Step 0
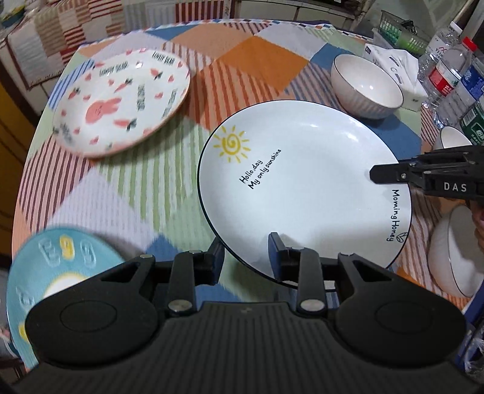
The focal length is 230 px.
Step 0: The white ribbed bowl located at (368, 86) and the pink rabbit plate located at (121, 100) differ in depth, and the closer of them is the pink rabbit plate.
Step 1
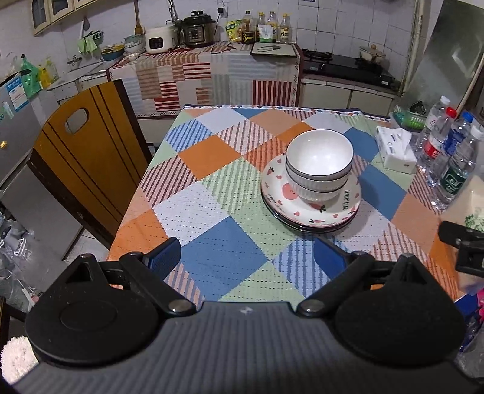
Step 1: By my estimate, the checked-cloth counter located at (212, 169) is 52 cm from the camera.
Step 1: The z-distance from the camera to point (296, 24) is 134 cm.
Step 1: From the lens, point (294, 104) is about 141 cm away.
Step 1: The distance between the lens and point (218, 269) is 36 cm.
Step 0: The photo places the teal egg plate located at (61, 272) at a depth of 16 cm.
